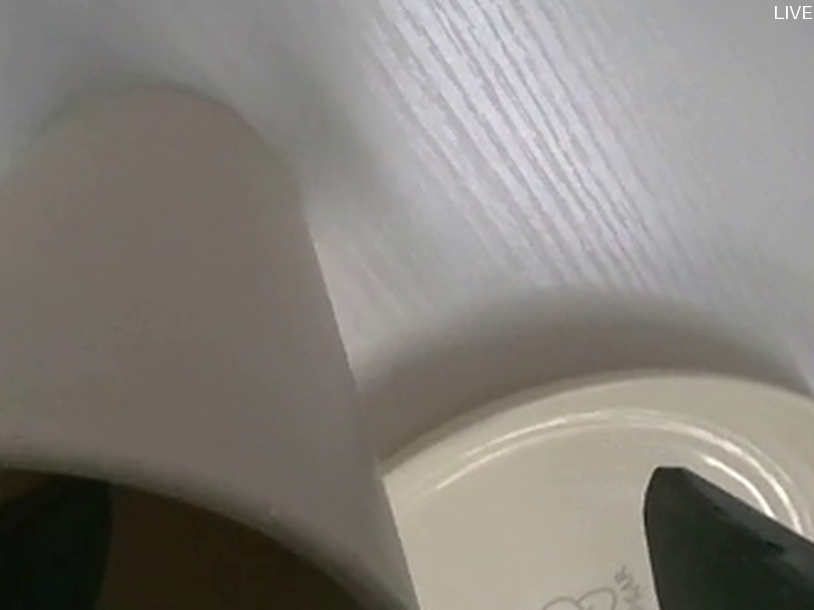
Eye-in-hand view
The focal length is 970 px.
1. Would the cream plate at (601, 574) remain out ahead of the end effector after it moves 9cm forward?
no
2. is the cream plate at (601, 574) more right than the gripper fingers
yes
